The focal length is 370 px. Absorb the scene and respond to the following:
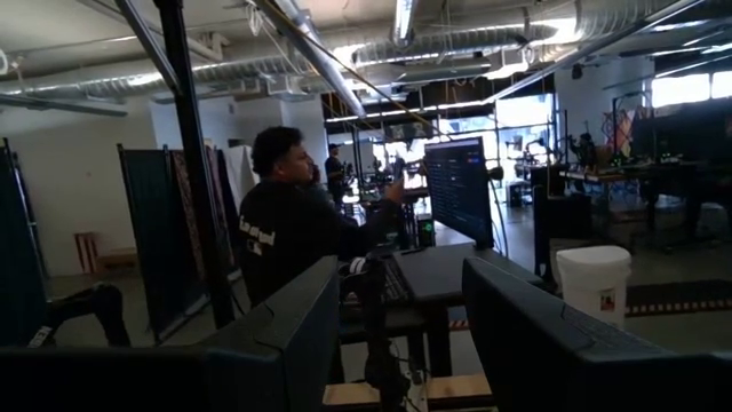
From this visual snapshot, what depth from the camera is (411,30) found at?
4307 millimetres

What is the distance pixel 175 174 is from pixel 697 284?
489.6cm

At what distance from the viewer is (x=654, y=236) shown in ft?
13.865

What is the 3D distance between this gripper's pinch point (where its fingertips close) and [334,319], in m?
0.027

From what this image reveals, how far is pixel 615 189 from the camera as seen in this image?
15.227ft

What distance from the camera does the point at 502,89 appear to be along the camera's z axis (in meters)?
5.664

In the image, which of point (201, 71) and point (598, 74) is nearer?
point (201, 71)

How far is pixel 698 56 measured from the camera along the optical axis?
198.86 inches

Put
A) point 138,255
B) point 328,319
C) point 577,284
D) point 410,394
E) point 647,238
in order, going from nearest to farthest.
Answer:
point 328,319 → point 410,394 → point 577,284 → point 138,255 → point 647,238

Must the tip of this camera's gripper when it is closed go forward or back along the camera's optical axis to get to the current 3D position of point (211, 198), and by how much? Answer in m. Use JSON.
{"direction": "forward", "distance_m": 0.709}

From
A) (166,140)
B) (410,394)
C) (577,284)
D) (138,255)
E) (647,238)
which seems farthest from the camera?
(166,140)

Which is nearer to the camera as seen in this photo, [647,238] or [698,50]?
[647,238]

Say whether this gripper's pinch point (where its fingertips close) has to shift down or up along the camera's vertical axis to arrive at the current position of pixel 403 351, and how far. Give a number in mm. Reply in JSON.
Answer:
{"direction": "down", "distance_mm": 459}

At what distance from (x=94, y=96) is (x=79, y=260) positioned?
7.191 feet

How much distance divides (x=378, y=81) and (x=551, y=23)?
7.682 ft

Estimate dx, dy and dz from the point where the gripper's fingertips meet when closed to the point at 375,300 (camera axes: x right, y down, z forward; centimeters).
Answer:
(0.2, 17.7, 69.2)

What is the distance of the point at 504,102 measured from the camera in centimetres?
557.4

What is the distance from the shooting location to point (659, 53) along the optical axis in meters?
5.187

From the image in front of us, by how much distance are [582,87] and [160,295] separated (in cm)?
590.4

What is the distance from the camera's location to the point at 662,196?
4.433 meters

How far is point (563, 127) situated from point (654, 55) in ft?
5.223

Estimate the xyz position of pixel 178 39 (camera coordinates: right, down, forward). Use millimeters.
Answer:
(-393, -349, 761)

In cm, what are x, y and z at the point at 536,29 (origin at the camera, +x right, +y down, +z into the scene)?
(206.8, -222.6, 457.7)

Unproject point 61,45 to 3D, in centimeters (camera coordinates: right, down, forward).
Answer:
(-327.7, -174.1, 392.3)

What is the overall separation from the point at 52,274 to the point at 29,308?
11.741ft

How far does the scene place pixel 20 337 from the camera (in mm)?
2131

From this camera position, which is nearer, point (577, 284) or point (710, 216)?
point (577, 284)
